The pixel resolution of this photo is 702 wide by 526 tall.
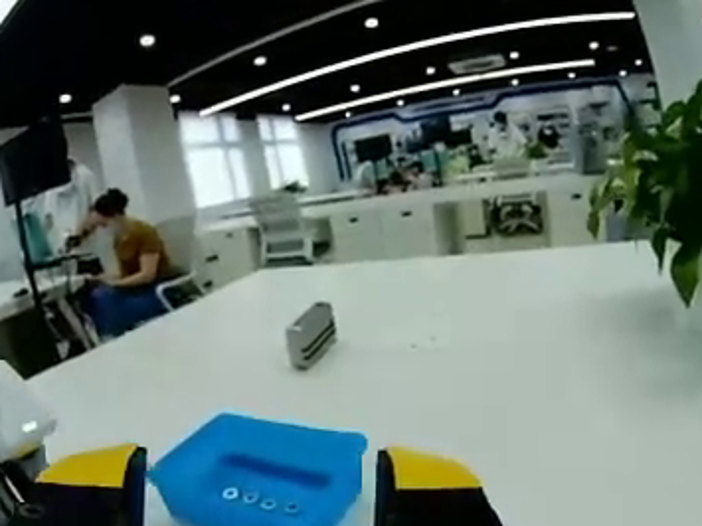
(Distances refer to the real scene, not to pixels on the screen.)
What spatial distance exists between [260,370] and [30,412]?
440 mm

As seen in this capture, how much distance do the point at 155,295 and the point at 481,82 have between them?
16.361ft

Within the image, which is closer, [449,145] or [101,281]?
[101,281]

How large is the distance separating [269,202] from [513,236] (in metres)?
2.846

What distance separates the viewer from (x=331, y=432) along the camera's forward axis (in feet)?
1.161

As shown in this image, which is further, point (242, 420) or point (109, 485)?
point (242, 420)

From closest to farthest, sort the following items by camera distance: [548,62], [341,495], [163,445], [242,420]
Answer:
1. [341,495]
2. [242,420]
3. [163,445]
4. [548,62]

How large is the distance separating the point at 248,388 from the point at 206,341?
257 millimetres

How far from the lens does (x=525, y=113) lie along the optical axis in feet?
16.753

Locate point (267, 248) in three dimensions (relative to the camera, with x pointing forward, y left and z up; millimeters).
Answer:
(3254, 653, 116)

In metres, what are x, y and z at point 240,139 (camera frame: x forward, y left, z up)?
(5.257, 1.433, 1.653)

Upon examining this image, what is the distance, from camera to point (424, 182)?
5.550 metres

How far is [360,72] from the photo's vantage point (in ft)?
17.214

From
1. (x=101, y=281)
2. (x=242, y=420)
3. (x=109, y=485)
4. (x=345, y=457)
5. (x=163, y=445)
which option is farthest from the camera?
(x=101, y=281)

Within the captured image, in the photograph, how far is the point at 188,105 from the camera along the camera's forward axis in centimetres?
478.6

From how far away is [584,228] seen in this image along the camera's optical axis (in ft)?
7.652

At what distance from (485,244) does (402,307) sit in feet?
12.697

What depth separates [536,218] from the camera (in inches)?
183.55

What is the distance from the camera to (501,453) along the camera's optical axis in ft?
1.180

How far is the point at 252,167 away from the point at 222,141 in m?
0.530

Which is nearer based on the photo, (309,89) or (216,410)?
(216,410)

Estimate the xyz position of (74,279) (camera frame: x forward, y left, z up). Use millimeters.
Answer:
(1994, 1550, -108)

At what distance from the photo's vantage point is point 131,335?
86.4 centimetres
